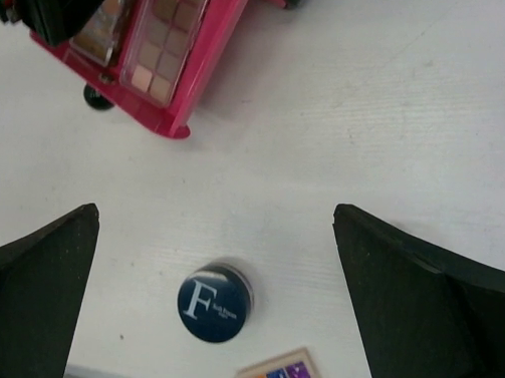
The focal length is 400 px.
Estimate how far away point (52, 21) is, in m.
0.224
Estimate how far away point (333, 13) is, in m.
0.330
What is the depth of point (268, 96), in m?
0.348
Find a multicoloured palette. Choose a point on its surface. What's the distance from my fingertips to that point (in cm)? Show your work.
Where the fingertips would meet: at (213, 214), depth: about 14.9 cm
Multicoloured palette: at (286, 372), depth: about 33.7 cm
Ahead = object depth - fingertip depth = 33.7 - 14.9 = 18.8 cm
Right of the fingertips: about 6.0 cm
Down from the fingertips: about 16.6 cm
Straight-line distance = sqrt(ahead^2 + right^2 + down^2) = sqrt(18.8^2 + 6.0^2 + 16.6^2) = 25.8 cm
